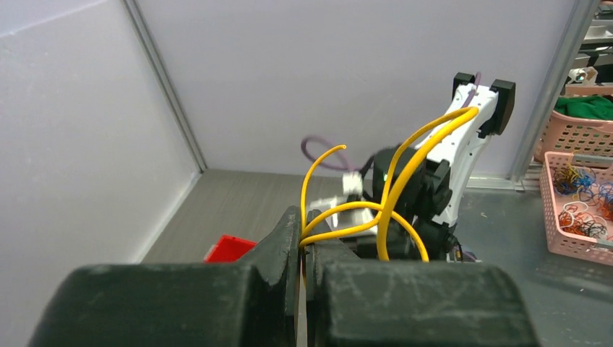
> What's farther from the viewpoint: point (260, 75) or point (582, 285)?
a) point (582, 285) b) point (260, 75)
b) point (260, 75)
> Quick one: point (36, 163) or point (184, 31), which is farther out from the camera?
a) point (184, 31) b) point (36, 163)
a) point (184, 31)
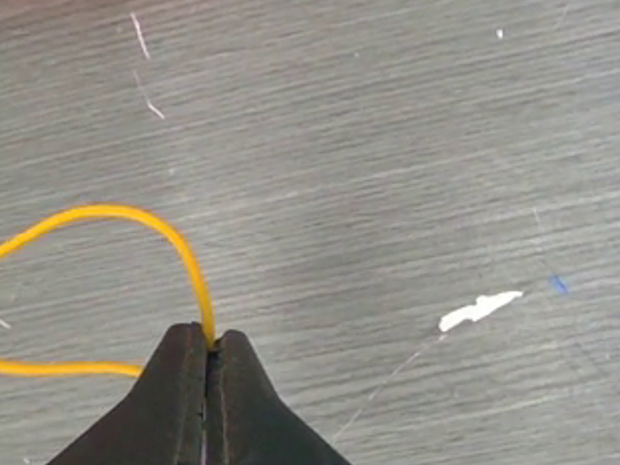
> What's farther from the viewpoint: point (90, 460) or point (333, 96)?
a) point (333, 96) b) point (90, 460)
a) point (333, 96)
